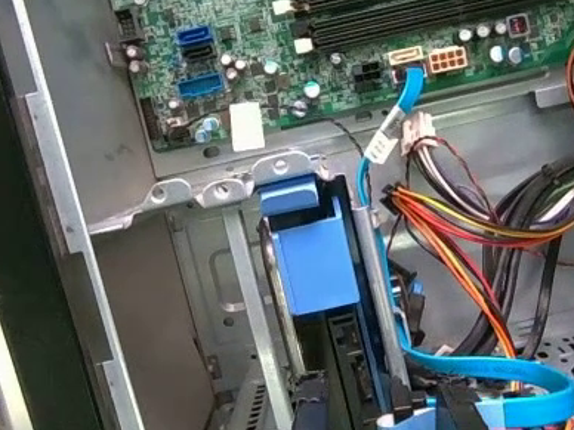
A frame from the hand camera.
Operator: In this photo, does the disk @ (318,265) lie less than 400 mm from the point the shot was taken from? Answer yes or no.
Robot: yes
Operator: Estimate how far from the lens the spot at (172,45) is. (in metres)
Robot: approx. 0.315 m
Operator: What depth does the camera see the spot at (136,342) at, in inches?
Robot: approx. 9.9 in
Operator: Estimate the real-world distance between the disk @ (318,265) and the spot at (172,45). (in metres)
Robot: approx. 0.187 m
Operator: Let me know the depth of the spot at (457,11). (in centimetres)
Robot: approx. 29.8 cm
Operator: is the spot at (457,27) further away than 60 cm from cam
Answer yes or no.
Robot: no
